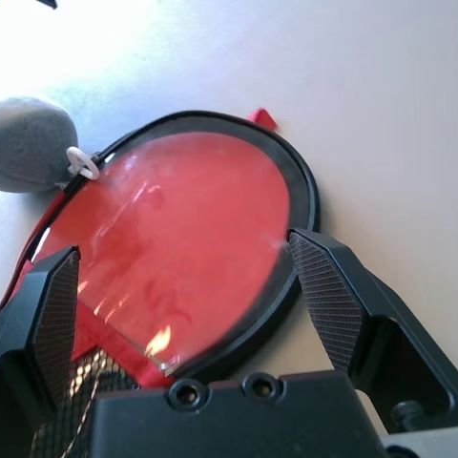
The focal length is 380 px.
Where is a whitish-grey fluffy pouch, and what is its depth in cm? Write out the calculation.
Pixel: (12, 150)
Opposite edges: (4, 190), (22, 97)
Span in the image = sqrt((22 - 4)^2 + (190 - 97)^2) = 95 px
Physical span: about 6.4 cm
Distance from the camera = focal length * physical span / span in the image = 380 * 6.4 / 95 = 25.6 cm
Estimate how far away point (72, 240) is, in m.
0.24
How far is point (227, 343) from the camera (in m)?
0.18
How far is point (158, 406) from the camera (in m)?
0.06
